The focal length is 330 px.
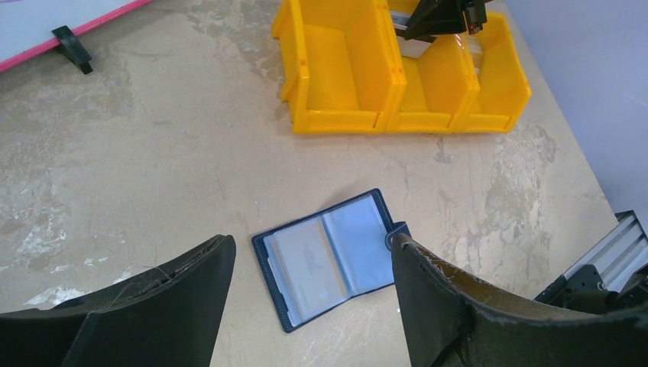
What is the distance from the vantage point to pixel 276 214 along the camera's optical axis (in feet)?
1.183

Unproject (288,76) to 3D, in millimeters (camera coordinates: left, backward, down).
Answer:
(45, -364, -122)

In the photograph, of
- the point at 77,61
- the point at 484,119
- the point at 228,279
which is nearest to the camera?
the point at 228,279

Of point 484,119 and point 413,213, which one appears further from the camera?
point 484,119

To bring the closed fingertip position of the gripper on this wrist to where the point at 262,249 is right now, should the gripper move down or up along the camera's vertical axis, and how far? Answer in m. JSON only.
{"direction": "down", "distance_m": 0.040}

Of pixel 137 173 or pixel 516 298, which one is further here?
pixel 137 173

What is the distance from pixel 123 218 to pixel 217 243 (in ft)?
0.755

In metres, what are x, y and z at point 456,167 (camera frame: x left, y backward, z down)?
(-0.190, -0.488, -0.028)

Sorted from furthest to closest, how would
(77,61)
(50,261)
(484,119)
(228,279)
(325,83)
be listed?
(484,119) → (325,83) → (77,61) → (50,261) → (228,279)

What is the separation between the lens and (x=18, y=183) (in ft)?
0.909

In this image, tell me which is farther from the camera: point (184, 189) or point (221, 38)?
point (221, 38)

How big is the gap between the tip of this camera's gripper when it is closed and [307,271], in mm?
210

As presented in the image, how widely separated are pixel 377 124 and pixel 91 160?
0.302m

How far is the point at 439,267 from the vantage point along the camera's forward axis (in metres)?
0.100

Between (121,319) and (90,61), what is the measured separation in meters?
0.358

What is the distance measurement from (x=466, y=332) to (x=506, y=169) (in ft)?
1.755

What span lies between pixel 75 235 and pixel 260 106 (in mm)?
222

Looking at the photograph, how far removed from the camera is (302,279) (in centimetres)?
34.3

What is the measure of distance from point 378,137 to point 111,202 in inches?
12.41

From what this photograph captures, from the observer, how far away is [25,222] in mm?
272

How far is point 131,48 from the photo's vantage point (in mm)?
344

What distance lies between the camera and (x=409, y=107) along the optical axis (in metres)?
0.476

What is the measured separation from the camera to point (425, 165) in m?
0.465

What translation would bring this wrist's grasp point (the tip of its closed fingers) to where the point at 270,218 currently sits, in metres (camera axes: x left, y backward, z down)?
(0.056, -0.209, 0.009)

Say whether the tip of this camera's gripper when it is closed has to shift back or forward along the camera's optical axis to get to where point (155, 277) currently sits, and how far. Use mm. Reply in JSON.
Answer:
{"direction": "back", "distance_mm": 57}

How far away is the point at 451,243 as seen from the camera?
0.449m

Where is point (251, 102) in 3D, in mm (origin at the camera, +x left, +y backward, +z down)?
(91, -383, -99)
